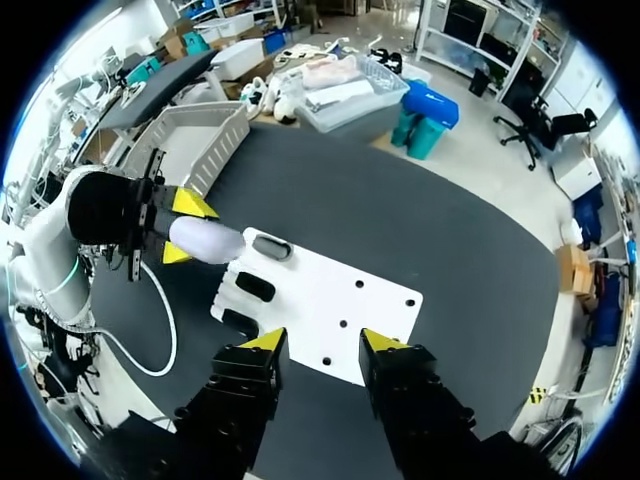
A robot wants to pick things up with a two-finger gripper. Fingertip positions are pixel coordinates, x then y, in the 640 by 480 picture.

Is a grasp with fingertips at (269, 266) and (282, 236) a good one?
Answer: Yes

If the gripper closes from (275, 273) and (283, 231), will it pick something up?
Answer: Yes

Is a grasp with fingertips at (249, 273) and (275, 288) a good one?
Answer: No

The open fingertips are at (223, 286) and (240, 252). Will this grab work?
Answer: No

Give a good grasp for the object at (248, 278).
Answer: [[253, 301], [266, 272]]

